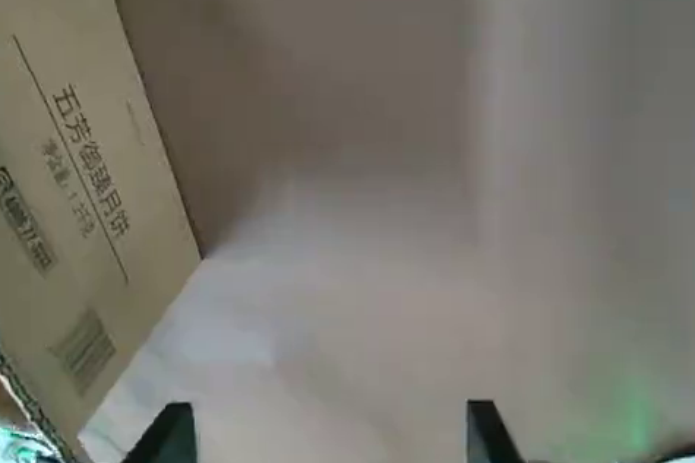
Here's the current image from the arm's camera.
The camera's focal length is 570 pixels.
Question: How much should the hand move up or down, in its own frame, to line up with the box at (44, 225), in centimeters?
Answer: up: 2.3

